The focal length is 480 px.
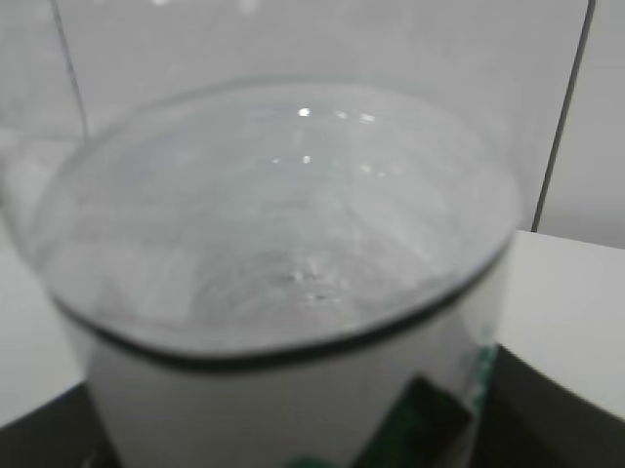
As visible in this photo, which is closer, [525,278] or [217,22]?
[525,278]

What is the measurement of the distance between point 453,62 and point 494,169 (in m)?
0.08

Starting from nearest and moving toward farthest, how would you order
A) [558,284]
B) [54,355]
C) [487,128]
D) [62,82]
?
[54,355] < [558,284] < [487,128] < [62,82]

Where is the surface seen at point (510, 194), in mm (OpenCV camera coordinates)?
(135, -15, 333)

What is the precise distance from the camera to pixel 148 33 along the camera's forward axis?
384mm

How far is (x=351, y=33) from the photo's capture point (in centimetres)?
32.9

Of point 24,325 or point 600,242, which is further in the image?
point 600,242

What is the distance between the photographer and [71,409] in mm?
69

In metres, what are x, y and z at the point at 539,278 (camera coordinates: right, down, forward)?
(0.136, 0.037, 0.291)

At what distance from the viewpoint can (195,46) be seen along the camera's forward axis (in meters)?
0.38

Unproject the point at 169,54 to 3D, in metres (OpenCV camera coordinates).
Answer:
(-0.117, -0.131, 0.388)

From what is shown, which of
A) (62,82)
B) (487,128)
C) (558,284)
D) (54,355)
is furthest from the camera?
(62,82)

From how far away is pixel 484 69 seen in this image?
1.010 feet

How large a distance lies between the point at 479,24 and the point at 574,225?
155mm

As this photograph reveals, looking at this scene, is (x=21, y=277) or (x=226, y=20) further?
(x=226, y=20)

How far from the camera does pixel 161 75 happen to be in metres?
0.40

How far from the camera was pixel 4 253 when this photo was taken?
12.80 inches

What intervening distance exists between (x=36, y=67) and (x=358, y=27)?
31.4 centimetres

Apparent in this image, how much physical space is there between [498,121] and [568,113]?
0.04 m

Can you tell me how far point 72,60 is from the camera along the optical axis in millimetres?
426

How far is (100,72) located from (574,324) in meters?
0.41

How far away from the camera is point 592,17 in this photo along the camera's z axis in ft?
0.89

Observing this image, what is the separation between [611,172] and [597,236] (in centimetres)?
5.0
